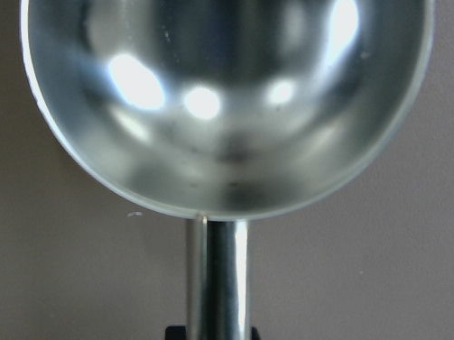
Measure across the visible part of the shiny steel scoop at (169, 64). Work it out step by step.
True span: about 12.4 cm
Edges: (25, 64), (425, 64)
Span in the image = 425 - 25 = 400 px
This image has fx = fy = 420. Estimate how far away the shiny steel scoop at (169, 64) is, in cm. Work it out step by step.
Depth = focal length * true span / span in the image = 420 * 12.4 / 400 = 13.0 cm
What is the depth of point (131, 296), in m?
0.18
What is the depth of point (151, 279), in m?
0.18
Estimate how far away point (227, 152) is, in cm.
13.0
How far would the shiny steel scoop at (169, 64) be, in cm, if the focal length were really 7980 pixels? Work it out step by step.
Depth = focal length * true span / span in the image = 7980 * 12.4 / 400 = 247.4 cm
